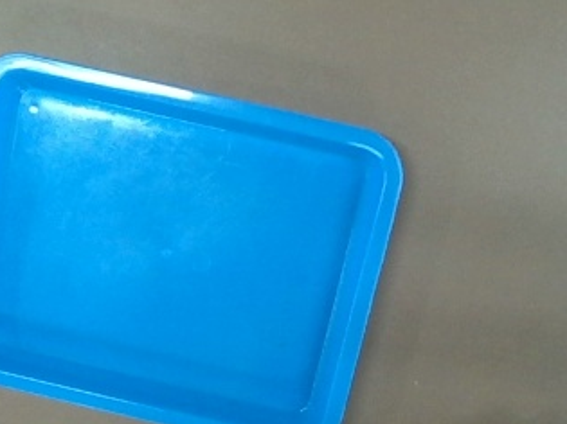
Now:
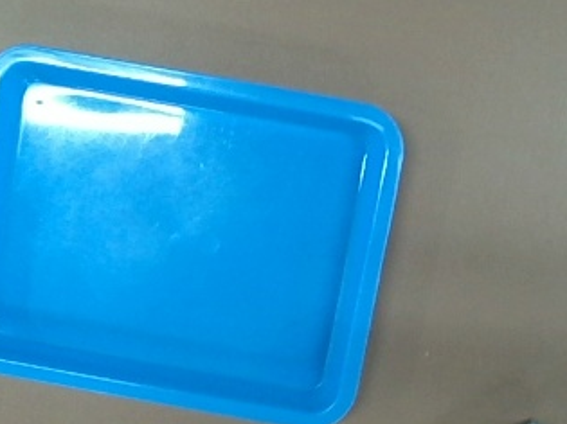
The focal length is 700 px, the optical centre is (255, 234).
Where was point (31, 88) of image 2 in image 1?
[25, 96]
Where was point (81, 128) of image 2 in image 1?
[75, 138]
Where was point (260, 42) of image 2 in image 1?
[261, 58]
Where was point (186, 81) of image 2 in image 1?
[183, 97]
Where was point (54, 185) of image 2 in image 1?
[46, 195]
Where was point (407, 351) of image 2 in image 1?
[396, 379]
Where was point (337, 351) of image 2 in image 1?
[324, 377]
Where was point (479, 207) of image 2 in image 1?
[478, 238]
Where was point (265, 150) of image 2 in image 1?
[262, 169]
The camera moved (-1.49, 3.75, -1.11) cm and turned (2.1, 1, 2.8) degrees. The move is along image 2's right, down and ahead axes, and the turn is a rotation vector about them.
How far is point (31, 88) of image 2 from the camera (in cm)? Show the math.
In image 1: (25, 96)
Lens distortion: small
Corrected for the turn = (25, 96) rotated by (-2.1, -1, -2.8) degrees = (7, 133)
Shift in y = 133 - 88 = 45 px
Pixels from centre = 133 - 234 = -101 px
Depth = (focal length * move down - pixels from centre * move ahead) / shift = (700 * 3.75 - (-101) * (-1.11)) / 45 = (2625 - 112.11) / 45 = 2512.89 / 45 = 55.8 cm
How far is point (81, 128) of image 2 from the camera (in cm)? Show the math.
In image 1: (75, 138)
Lens distortion: small
Corrected for the turn = (75, 138) rotated by (-2.1, -1, -2.8) degrees = (59, 173)
Shift in y = 173 - 128 = 45 px
Pixels from centre = 173 - 234 = -61 px
Depth = (focal length * move down - pixels from centre * move ahead) / shift = (700 * 3.75 - (-61) * (-1.11)) / 45 = (2625 - 67.71) / 45 = 2557.29 / 45 = 56.8 cm
